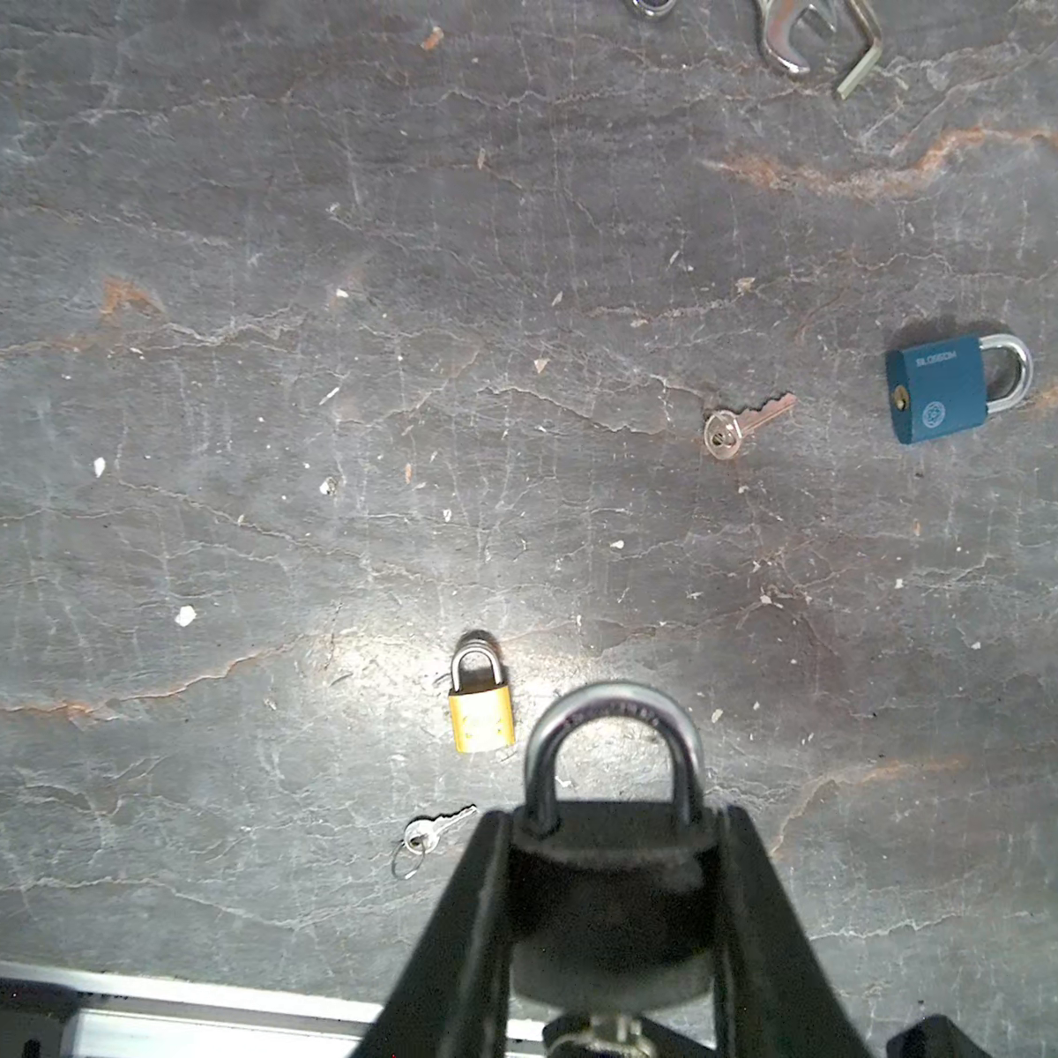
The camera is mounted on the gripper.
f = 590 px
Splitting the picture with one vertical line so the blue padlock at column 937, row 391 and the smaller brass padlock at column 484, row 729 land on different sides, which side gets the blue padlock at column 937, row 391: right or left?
right

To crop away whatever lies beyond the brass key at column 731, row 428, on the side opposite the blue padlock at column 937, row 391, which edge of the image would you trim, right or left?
left

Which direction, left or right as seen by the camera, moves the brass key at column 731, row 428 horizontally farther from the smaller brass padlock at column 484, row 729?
right

